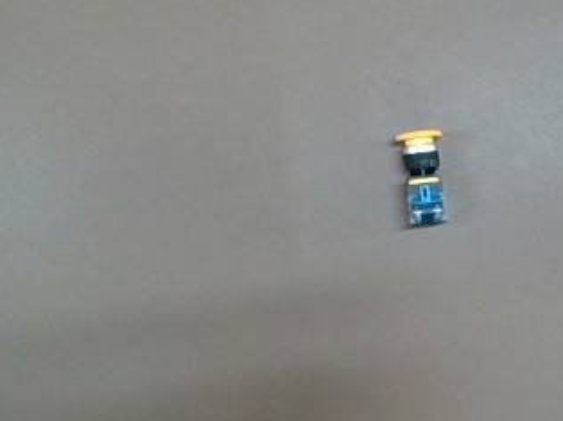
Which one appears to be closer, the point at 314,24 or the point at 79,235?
the point at 314,24

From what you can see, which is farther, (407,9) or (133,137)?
(133,137)

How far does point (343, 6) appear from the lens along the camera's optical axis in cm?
59.5

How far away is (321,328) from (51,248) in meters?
0.249

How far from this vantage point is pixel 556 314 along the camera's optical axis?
22.34 inches

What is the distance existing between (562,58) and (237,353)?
379mm

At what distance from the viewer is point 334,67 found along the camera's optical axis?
598 mm

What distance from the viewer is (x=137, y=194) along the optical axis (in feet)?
2.071

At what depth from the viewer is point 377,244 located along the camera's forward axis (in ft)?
1.950

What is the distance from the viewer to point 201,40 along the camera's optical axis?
24.32 inches

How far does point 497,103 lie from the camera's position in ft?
1.881

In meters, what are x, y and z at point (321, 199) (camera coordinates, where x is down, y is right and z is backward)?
(-0.009, 0.036, -0.602)

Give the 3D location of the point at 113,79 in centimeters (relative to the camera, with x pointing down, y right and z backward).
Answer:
(-11.3, -14.2, -63.2)

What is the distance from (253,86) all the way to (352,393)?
0.917 ft

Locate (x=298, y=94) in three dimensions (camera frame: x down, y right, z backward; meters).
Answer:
(-0.100, 0.016, -0.604)

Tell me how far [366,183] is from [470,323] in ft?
0.494

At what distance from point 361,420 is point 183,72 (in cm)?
33.9

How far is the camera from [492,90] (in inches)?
22.59

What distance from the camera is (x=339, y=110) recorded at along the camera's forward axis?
59.8 cm

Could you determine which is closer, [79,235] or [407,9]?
[407,9]
